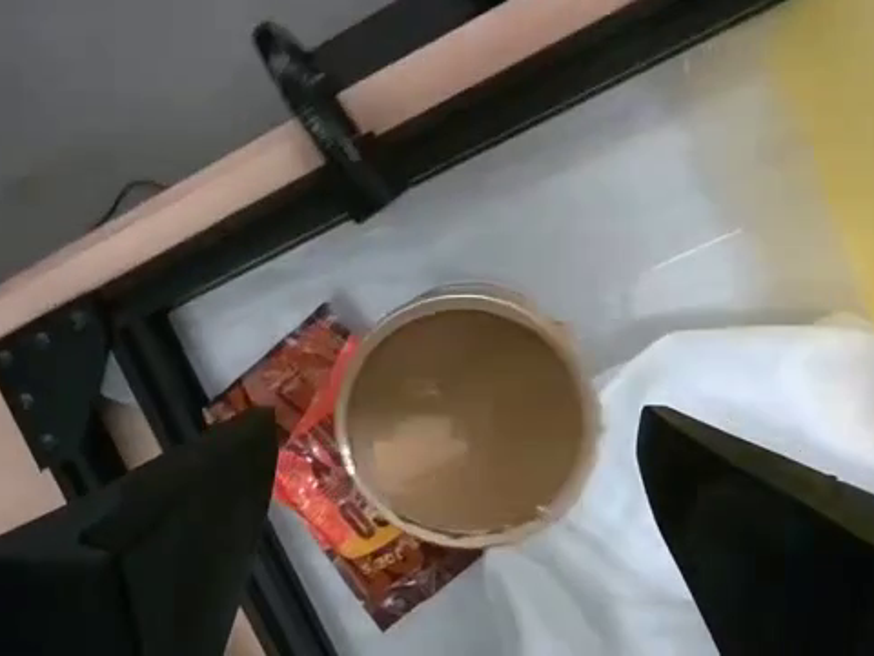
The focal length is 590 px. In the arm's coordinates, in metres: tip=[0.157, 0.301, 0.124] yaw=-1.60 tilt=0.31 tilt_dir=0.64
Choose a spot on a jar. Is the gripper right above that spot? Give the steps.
Jar: pixel (463, 418)
Spot straight below the gripper: (475, 408)
Error right in the picture ≈ -0.003 m
Error up in the picture ≈ -0.002 m
Picture right, in the arm's axes = (cos(yaw), sin(yaw)) = (cos(-1.60), sin(-1.60)) = (-0.029, -1.000)
Picture up, in the arm's axes = (-sin(yaw), cos(yaw)) = (1.000, -0.029)
Move = error right · picture right + error up · picture up = -0.003 · (-0.029, -1.000) + (-0.002) · (1.000, -0.029) = (-0.002, 0.003) m
Goal = tip + move = (0.157, 0.301) + (-0.002, 0.003) = (0.155, 0.304) m
Length of the move = √((-0.002)² + 0.003²) = 0.004 m
Lined up (within 0.02 m)? 0.004 < 0.02, so yes
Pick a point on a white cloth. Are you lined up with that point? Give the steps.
White cloth: pixel (789, 392)
Spot straight below the gripper: (475, 408)
Error right in the picture ≈ 0.091 m
Error up in the picture ≈ -0.007 m, after correcting for the viewing angle (in raw pixels, the point is above the landing spot)
Picture right, in the arm's axes = (cos(yaw), sin(yaw)) = (cos(-1.60), sin(-1.60)) = (-0.029, -1.000)
Picture up, in the arm's axes = (-sin(yaw), cos(yaw)) = (1.000, -0.029)
Move = error right · picture right + error up · picture up = 0.091 · (-0.029, -1.000) + (-0.007) · (1.000, -0.029) = (-0.010, -0.091) m
Goal = tip + move = (0.157, 0.301) + (-0.010, -0.091) = (0.147, 0.210) m
Length of the move = √((-0.010)² + (-0.091)²) = 0.092 m
Lined up (within 0.02 m)? 0.092 ≥ 0.02, so no
